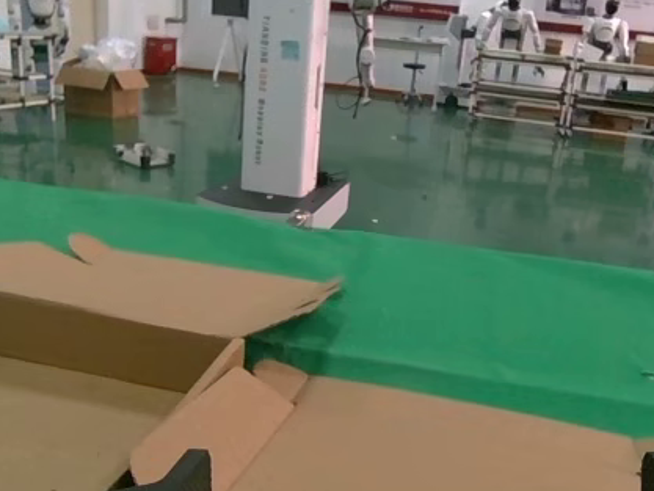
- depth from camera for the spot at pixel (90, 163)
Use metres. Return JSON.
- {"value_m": 3.97}
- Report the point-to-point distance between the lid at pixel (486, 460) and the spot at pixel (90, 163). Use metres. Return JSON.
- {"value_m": 3.95}
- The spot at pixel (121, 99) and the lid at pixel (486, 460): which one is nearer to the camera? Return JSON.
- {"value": "lid at pixel (486, 460)"}
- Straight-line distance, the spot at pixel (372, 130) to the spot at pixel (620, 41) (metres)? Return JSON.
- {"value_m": 2.58}
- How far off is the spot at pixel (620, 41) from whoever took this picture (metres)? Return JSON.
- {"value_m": 5.54}
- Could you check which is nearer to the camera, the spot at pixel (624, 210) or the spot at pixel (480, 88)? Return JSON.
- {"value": "spot at pixel (624, 210)"}
